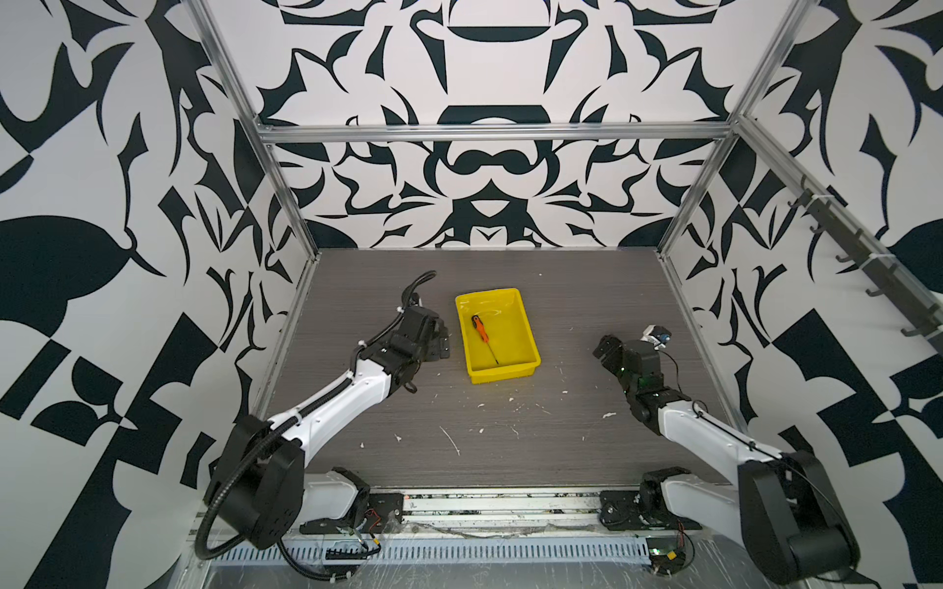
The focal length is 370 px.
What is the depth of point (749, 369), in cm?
90.3
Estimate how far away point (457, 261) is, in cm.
123.7
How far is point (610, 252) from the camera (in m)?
1.257
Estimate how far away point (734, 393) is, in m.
0.960
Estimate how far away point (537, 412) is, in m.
0.891
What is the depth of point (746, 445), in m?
0.488
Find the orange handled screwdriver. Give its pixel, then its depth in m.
(475, 321), 1.030 m
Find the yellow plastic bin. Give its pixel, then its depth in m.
(498, 342), 1.019 m
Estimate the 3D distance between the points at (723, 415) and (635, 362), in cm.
38.4
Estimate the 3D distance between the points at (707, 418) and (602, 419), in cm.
34.1
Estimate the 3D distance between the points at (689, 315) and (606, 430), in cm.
50.1
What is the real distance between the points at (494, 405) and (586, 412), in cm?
21.9
